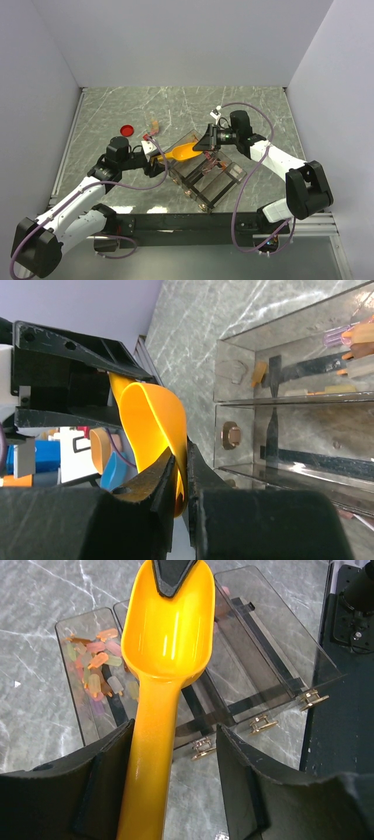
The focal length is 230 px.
Robot self-check: advance 5 cm in gripper direction; still short of the scoop at [172, 635]? (Y/N)
Y
